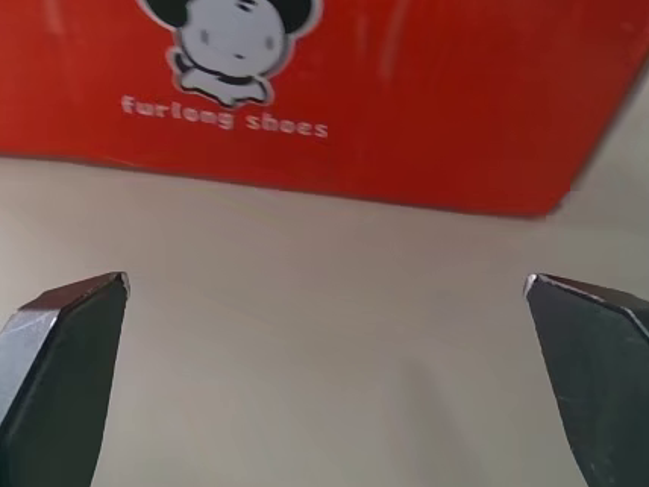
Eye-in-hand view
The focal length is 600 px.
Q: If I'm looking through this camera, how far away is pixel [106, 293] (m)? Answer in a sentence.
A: Pixel [106, 293] has a depth from the camera of 0.086 m.
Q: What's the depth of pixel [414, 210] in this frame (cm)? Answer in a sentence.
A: Relative to the camera, pixel [414, 210] sits at a depth of 17.6 cm.
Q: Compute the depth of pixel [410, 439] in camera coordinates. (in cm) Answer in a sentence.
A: Looking through the camera, pixel [410, 439] is about 12.1 cm away.
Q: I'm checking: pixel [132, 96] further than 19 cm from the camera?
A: No.
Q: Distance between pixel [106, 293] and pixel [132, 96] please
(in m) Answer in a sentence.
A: Measured in 3D, the distance from pixel [106, 293] to pixel [132, 96] is 0.079 m.
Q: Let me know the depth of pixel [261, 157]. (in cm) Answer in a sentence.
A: The depth of pixel [261, 157] is 16.3 cm.
